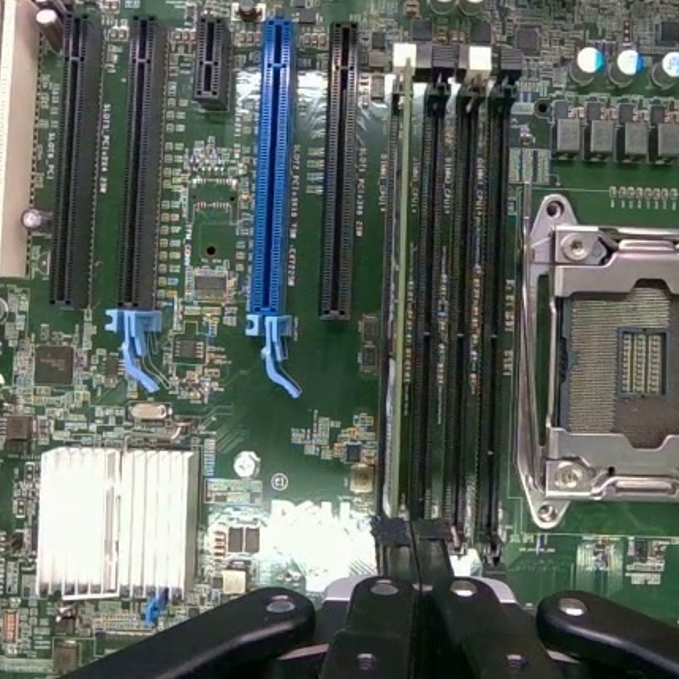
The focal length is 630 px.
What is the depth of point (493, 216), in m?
0.195
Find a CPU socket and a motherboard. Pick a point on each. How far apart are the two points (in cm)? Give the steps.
CPU socket: at (646, 398), depth ≈ 19.2 cm
Motherboard: at (330, 227), depth ≈ 19.1 cm
Offset in the image plane ≈ 11.1 cm
Depth offset = 19.2 − 19.1 = 0.1 cm
Total distance = √(offset in the image plane² + depth offset²) = √(11.1² + 0.1²) = 11.1 cm
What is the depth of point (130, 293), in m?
0.190
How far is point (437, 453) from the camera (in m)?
0.192
